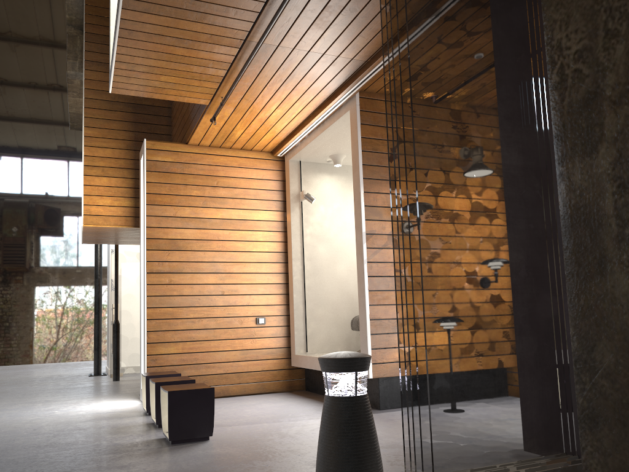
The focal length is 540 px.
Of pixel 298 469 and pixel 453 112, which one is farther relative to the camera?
pixel 298 469

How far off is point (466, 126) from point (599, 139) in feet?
6.76

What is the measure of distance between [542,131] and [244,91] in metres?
3.18

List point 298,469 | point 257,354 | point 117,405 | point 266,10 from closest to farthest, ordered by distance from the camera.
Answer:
point 298,469
point 266,10
point 117,405
point 257,354

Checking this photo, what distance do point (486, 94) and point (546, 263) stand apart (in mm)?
882

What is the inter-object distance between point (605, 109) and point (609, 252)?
17 cm

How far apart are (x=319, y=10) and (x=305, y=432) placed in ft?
10.3

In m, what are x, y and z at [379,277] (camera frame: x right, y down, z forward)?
(0.62, 0.13, 5.12)

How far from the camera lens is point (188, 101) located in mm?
5378

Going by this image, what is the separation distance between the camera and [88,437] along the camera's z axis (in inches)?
171

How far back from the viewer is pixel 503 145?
8.76 ft

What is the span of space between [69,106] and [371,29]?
8.02 meters

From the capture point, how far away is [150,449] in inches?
151

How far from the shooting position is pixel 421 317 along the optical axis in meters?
2.46

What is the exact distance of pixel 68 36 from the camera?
900 centimetres

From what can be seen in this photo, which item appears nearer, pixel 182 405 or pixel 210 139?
pixel 182 405

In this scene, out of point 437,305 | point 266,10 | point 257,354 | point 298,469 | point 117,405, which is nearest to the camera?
point 437,305

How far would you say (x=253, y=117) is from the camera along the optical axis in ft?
19.2

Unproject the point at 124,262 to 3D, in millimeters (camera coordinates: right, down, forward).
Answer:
(-3536, -9, 10119)

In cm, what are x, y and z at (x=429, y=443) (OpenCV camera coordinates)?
(51, 80, 240)

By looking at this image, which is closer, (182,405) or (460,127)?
(460,127)

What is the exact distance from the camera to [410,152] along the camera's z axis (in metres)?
2.54

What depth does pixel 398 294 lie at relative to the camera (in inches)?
102
